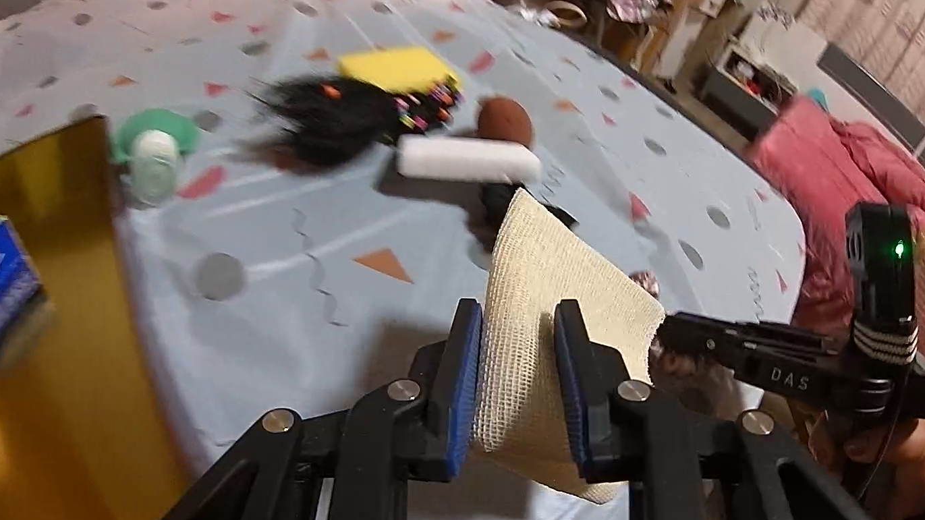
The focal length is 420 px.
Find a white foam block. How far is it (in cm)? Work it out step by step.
Position in the image: (469, 162)
Edge pixels: (395, 154), (542, 166)
Span in the image = sqrt((542 - 395)**2 + (166 - 154)**2) = 147 px
Real span ~ 10.2 cm
Depth = focal length * real span / span in the image = 420 * 10.2 / 147 = 29.1 cm
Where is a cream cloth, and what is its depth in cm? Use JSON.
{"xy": [529, 314], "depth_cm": 12.4}
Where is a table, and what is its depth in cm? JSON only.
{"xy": [392, 229], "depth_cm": 25.6}
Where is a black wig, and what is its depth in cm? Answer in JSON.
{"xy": [331, 125], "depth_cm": 24.5}
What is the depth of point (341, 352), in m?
0.181
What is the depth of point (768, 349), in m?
0.168
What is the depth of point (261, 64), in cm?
33.0
